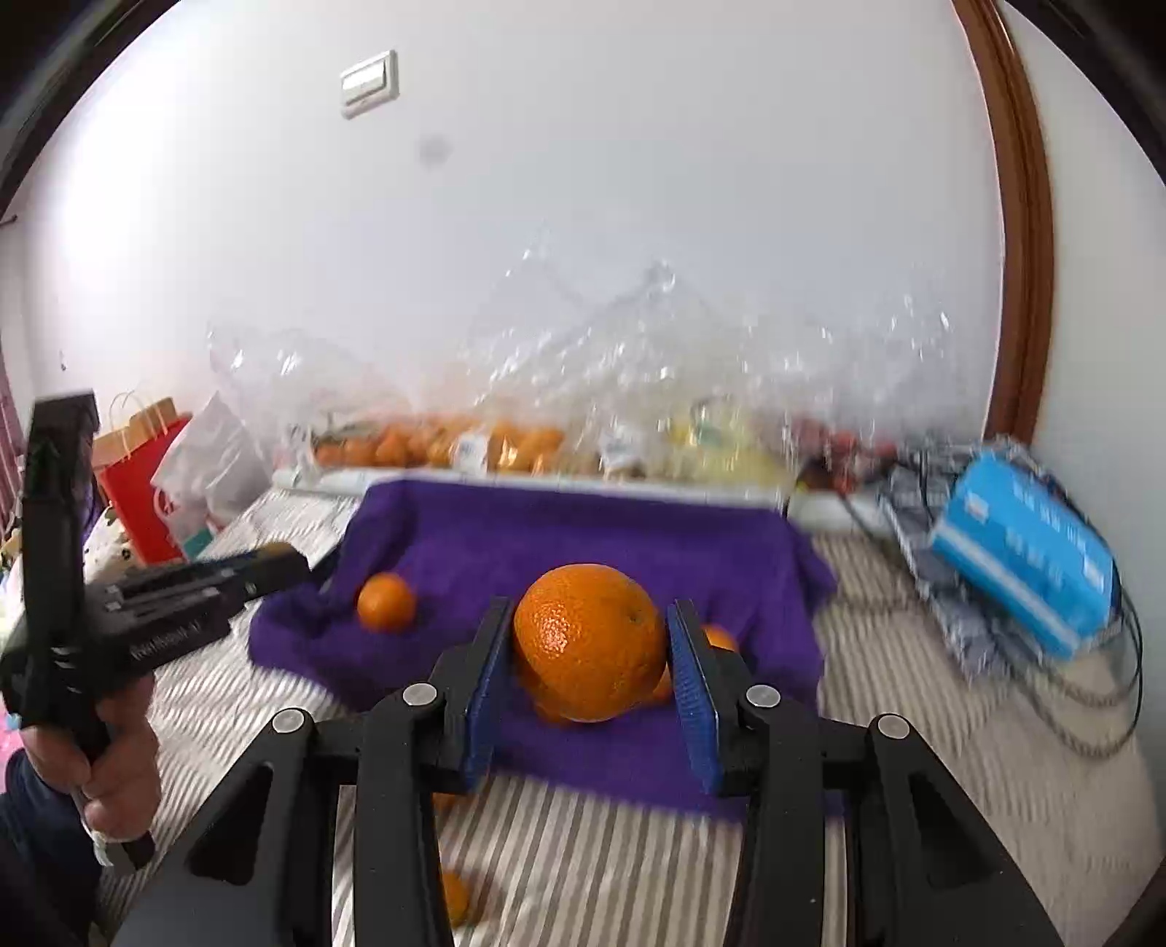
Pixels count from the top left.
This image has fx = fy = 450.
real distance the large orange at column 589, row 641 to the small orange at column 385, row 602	21.9 cm
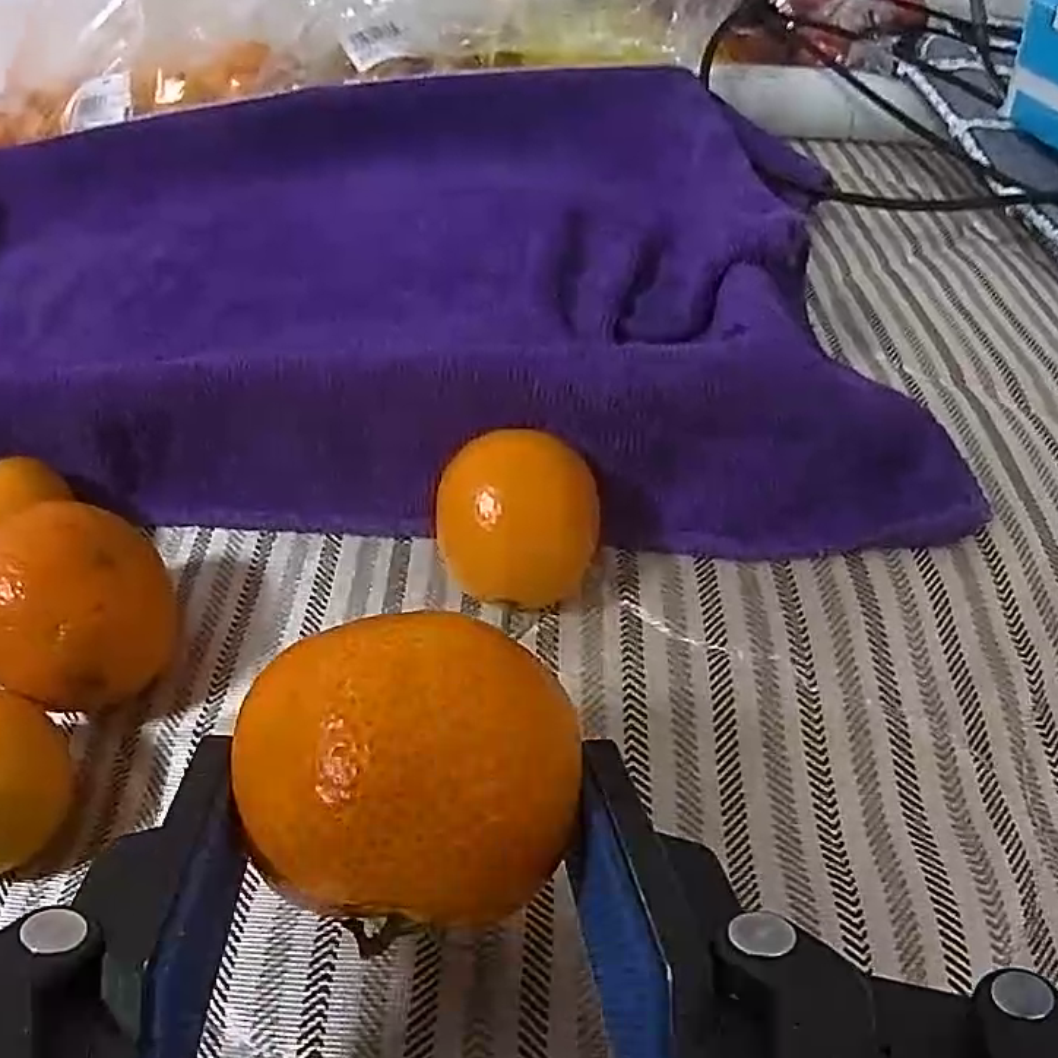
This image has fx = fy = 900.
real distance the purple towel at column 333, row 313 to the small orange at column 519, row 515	12.4 cm
